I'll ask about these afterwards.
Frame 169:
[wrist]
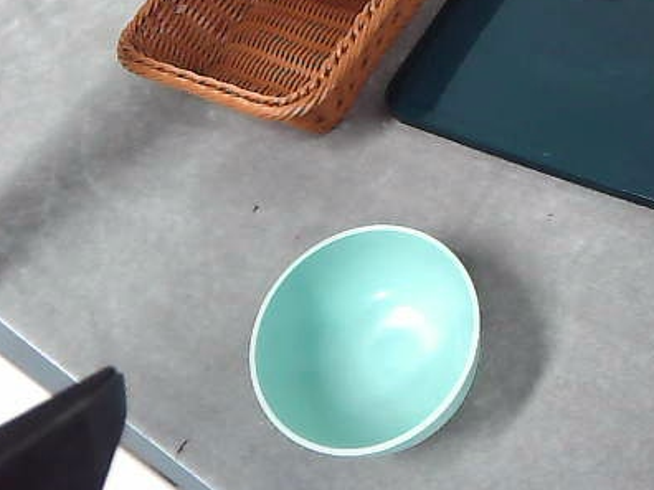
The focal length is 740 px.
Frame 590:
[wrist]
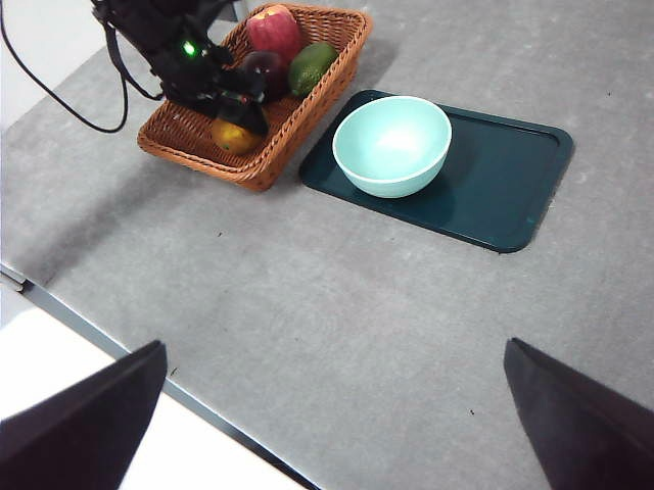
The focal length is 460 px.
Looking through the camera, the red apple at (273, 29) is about 590 millimeters away.
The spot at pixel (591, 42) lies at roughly 554 millimeters from the camera.
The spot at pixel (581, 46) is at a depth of 556 millimeters.
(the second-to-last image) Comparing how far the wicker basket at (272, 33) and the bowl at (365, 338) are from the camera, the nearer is the bowl.
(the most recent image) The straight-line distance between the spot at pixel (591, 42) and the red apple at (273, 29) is 390 millimeters.
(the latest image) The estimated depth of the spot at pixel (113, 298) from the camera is 507 millimeters.
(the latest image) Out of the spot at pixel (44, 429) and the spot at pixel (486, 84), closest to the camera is the spot at pixel (44, 429).
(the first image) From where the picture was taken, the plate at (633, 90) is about 432 millimeters away.
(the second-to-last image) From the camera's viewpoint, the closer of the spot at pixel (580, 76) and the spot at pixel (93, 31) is the spot at pixel (580, 76).
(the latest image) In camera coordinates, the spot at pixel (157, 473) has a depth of 395 millimeters.
